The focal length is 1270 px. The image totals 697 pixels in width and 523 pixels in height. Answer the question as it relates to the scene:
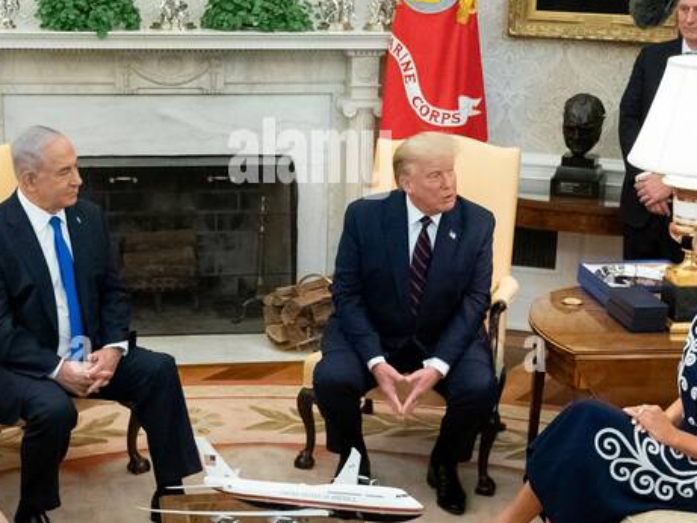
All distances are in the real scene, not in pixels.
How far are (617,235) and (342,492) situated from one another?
360 cm

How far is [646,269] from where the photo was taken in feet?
16.7

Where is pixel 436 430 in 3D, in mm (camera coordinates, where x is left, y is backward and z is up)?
(-372, -5455, -719)

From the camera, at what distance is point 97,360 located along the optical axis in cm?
446

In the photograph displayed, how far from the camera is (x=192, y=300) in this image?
6.96m

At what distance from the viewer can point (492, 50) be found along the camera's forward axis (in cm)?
706

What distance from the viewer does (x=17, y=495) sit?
4.83 meters

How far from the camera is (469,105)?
260 inches

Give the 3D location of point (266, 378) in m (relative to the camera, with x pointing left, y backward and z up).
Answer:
(0.40, -6.24, -0.58)

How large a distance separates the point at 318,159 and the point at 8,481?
107 inches

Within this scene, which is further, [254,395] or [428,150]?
[254,395]

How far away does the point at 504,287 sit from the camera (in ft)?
17.2

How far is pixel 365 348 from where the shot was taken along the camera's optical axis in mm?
4767

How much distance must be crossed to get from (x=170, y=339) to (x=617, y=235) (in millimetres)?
2425

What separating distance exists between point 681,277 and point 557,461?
4.21 ft

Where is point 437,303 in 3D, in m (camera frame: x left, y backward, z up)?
(-0.34, -4.81, -0.16)

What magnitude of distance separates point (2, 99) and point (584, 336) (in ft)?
11.2

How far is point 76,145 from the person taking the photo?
261 inches

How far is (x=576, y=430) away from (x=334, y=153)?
139 inches

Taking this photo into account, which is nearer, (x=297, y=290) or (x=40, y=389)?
(x=40, y=389)

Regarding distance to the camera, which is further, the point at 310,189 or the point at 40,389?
the point at 310,189
